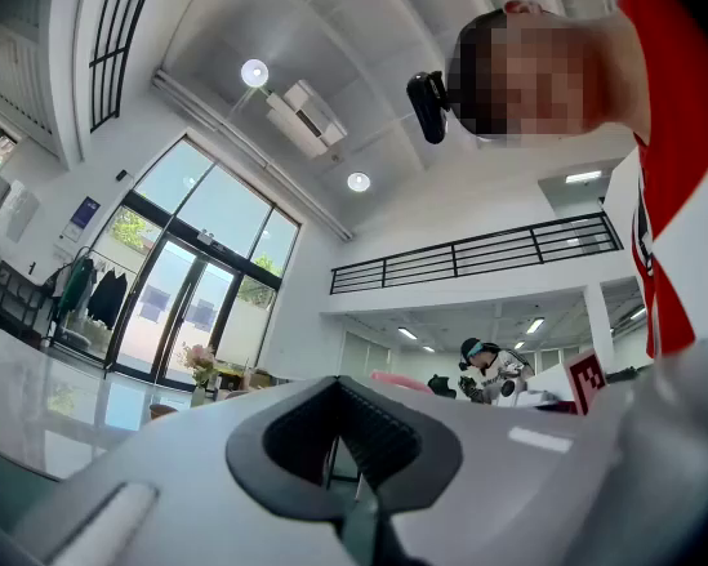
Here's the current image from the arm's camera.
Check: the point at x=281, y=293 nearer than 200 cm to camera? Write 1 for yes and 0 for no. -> 0
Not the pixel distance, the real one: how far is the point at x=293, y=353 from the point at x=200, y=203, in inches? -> 145.6
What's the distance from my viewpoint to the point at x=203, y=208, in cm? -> 297.0
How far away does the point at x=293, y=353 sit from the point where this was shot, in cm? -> 402.9
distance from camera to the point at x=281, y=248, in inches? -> 178.3
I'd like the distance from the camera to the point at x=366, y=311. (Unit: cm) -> 423.7
